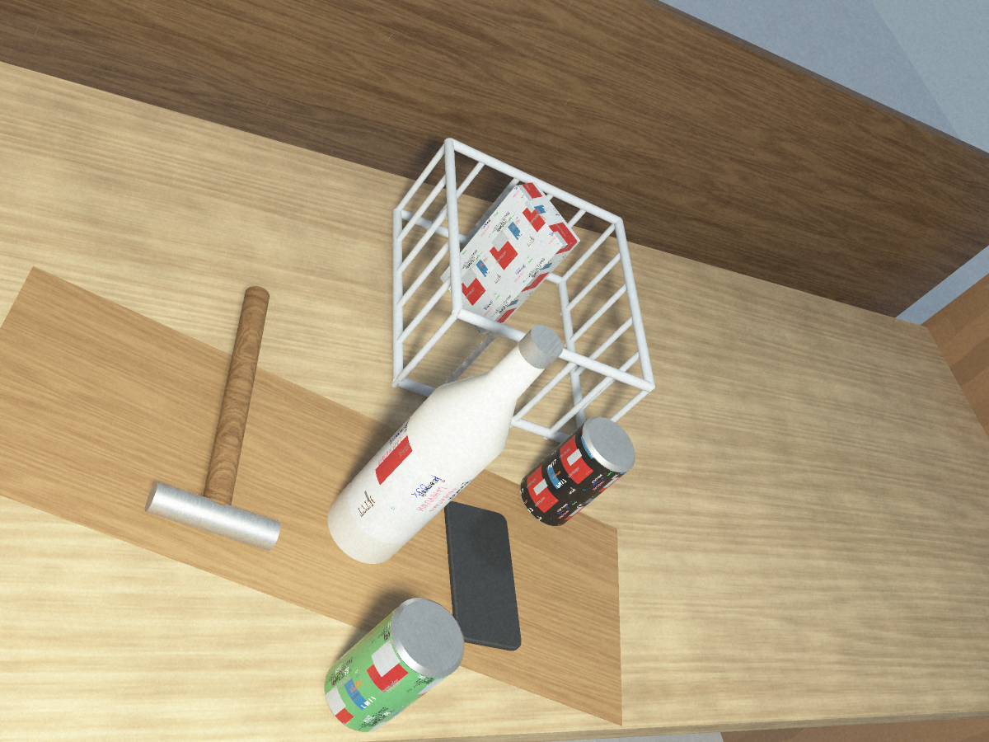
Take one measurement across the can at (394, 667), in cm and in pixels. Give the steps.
Real span ≈ 6.3 cm
Opposite edges: (368, 633), (418, 697)
Span in pixels = sqrt((418 - 368)^2 + (697 - 633)^2) = 81 px
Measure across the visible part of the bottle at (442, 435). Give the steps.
Real span ≈ 7.3 cm
Opposite edges: (417, 410), (479, 472)
Span in pixels = sqrt((479 - 417)^2 + (472 - 410)^2) = 88 px
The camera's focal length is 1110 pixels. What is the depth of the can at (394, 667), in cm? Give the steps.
Depth = focal length * real span / span in pixels = 1110 * 6.3 / 81 = 86.3 cm
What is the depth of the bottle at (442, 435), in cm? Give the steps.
Depth = focal length * real span / span in pixels = 1110 * 7.3 / 88 = 92.1 cm
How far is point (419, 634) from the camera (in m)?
0.85
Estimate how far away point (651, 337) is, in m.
1.51
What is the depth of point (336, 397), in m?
1.12
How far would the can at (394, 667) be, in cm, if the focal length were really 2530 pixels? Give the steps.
Depth = focal length * real span / span in pixels = 2530 * 6.3 / 81 = 196.8 cm
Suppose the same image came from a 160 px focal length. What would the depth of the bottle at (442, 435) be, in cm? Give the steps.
Depth = focal length * real span / span in pixels = 160 * 7.3 / 88 = 13.3 cm
